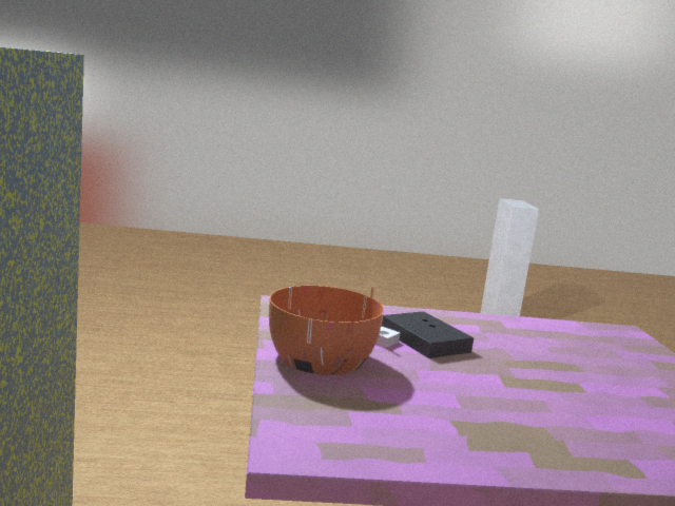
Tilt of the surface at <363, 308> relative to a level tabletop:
87°
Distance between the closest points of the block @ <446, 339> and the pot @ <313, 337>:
8.5cm
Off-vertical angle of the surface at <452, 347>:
0°
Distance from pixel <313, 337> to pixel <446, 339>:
25.2cm
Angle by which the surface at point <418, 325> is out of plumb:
89°
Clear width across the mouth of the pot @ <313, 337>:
16.1cm
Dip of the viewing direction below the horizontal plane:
14°
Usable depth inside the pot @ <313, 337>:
8.3cm
